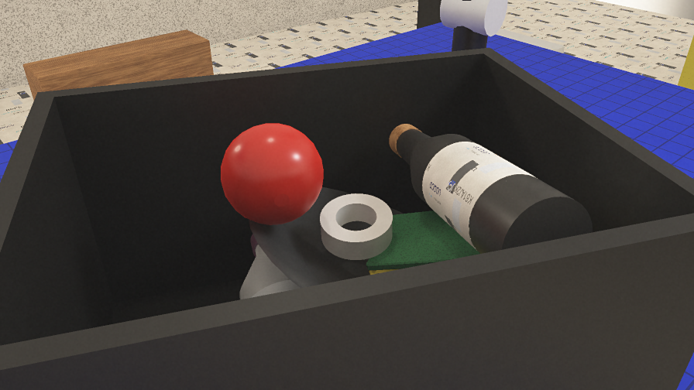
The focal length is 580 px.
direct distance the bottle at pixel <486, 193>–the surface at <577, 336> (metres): 0.10
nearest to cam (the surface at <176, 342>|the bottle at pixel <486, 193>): surface at <176, 342>
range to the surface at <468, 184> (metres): 0.37
